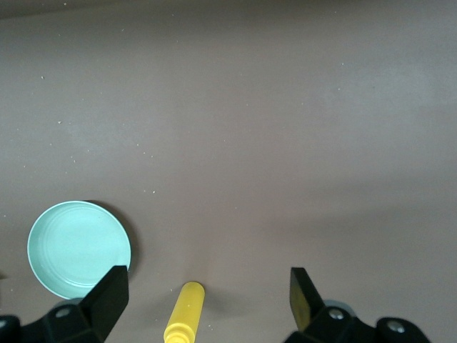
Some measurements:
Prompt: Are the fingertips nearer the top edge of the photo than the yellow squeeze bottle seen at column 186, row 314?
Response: Yes.

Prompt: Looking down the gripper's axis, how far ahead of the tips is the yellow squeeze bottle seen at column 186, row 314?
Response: 258 mm forward.

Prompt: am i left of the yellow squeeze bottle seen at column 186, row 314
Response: no

